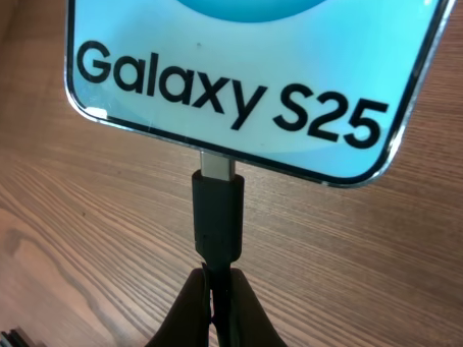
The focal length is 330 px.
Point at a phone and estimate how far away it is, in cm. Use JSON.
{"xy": [263, 71], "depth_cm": 6.1}
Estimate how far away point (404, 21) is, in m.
0.053
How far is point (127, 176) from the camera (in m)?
0.425
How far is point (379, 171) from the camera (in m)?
0.061
